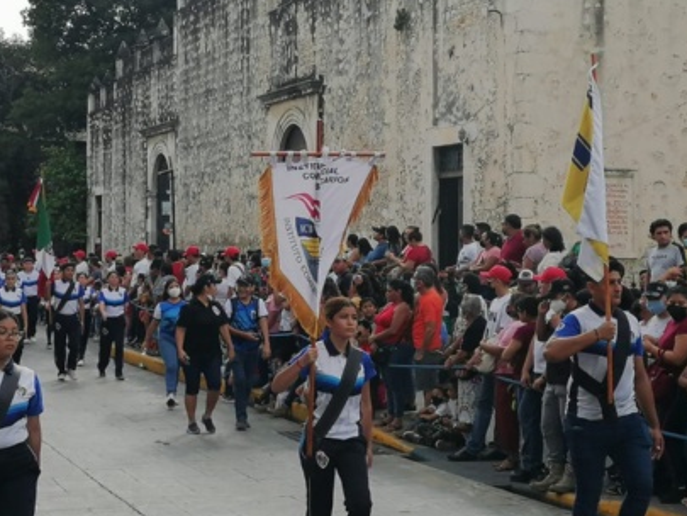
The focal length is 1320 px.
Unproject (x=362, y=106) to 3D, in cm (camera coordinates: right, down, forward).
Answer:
(31, -253, 2195)

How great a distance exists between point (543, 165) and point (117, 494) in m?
8.89

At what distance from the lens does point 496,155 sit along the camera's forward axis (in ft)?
58.1

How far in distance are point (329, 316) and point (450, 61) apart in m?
12.0

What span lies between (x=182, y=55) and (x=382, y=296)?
18.3 m

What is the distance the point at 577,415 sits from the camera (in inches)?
295

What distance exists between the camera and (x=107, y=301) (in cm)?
1828

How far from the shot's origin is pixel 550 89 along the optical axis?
1726cm

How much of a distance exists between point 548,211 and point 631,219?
3.68 feet

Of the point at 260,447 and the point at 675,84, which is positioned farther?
the point at 675,84

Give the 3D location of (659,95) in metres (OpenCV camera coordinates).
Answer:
(4.22, -2.17, 17.56)

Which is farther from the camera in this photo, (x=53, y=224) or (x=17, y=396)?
(x=53, y=224)

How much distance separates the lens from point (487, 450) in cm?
1164

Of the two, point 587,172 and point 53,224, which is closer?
point 587,172

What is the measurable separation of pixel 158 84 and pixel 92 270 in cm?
1009

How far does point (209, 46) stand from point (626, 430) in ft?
77.5

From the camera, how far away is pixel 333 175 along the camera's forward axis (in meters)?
7.95

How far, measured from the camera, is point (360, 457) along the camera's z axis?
7260 millimetres

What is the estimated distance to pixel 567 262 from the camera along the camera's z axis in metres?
12.6

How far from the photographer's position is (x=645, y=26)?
57.2 ft

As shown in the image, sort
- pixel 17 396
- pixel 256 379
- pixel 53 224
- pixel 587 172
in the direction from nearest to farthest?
1. pixel 17 396
2. pixel 587 172
3. pixel 256 379
4. pixel 53 224

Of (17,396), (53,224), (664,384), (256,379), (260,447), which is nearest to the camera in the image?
(17,396)

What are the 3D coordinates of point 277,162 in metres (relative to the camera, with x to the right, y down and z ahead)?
(-0.40, -0.57, 7.90)
